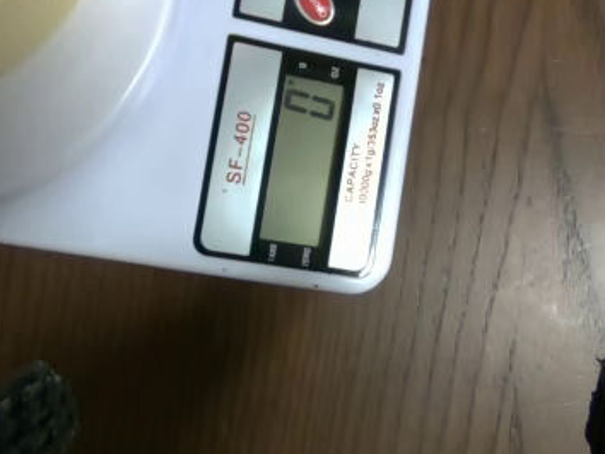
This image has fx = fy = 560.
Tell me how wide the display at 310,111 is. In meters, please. 0.018 m wide.
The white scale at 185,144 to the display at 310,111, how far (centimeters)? Straight line: 4.0 cm.
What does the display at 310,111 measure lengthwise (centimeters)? It's 5.2 cm long.
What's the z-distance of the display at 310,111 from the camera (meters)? I'd say 0.175 m.
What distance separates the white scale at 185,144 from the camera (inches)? About 6.6 in.
